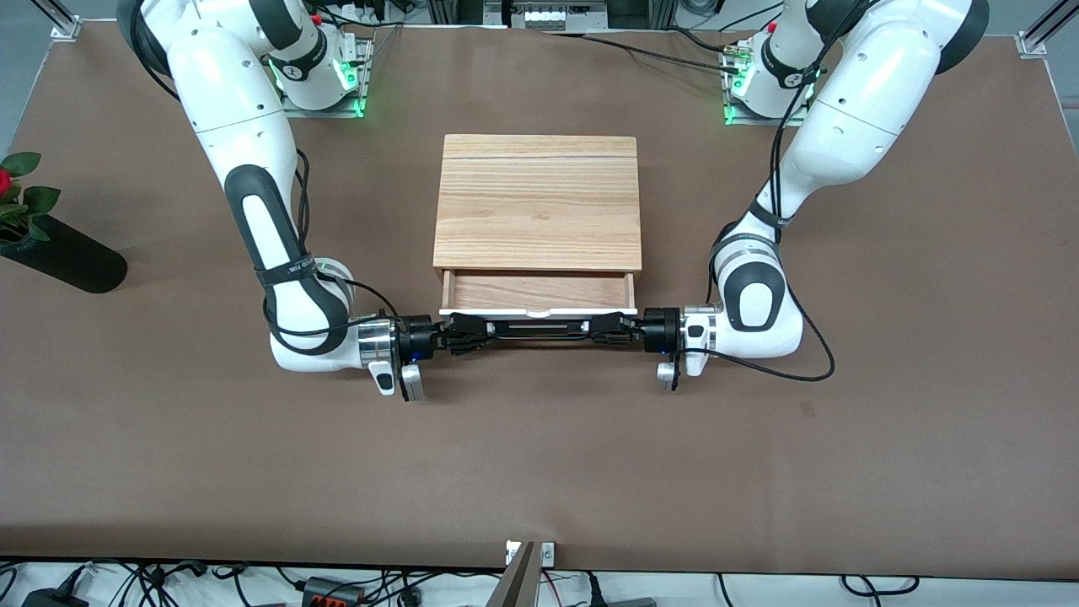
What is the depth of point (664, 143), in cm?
124.0
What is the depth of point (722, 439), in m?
1.03
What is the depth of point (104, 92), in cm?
128.4
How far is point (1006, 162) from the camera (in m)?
1.22
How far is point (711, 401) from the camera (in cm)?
105.1
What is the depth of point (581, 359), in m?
1.08
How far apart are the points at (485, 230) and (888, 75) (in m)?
0.59
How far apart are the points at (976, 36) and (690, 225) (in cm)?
56.7
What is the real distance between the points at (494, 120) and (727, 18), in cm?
150.4
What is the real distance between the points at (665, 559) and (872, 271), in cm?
72.0
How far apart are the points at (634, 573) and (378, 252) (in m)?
0.79
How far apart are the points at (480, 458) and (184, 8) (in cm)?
80.4
